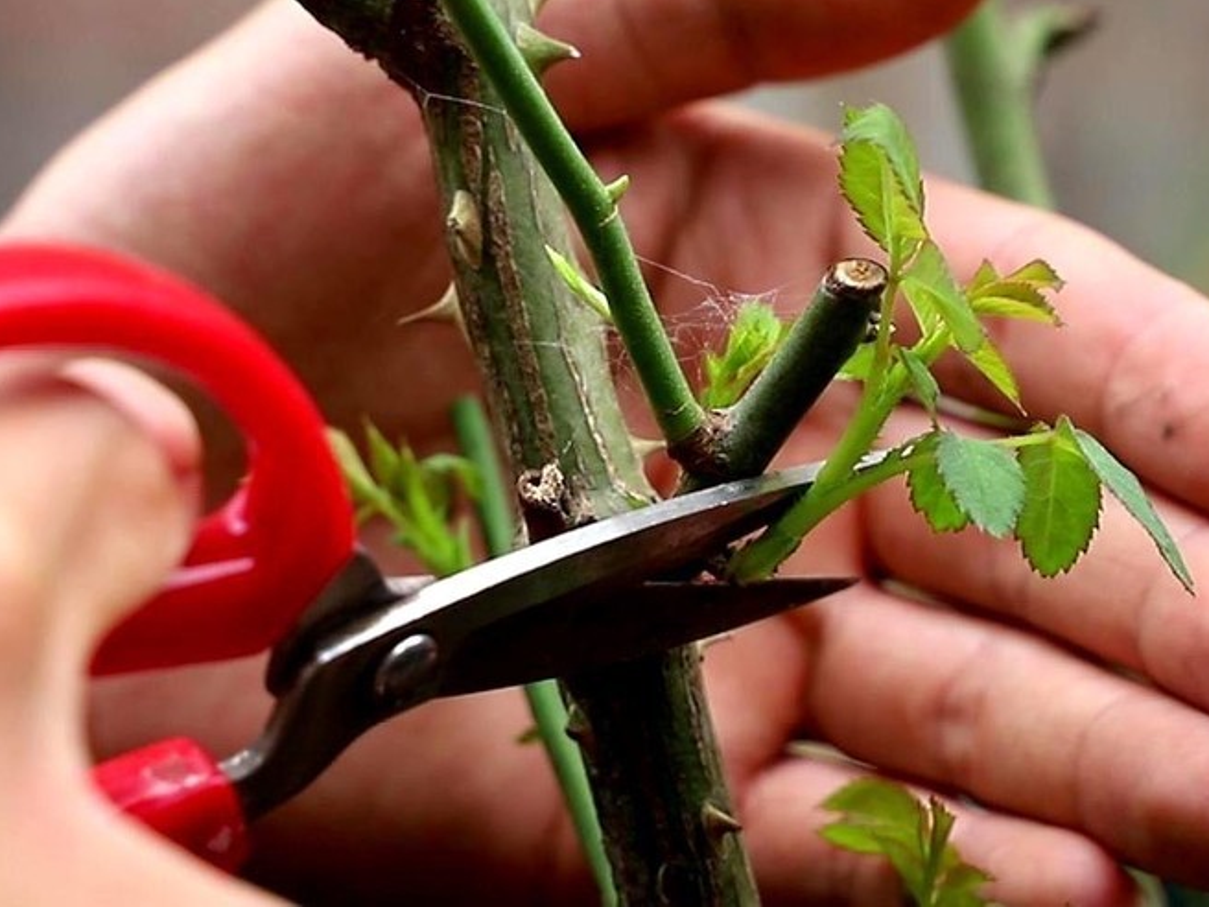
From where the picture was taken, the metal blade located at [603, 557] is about 27 centimetres away.
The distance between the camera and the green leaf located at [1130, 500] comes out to 25 centimetres.
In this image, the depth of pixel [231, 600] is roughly 29 centimetres.
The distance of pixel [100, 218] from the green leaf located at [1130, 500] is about 21 centimetres.
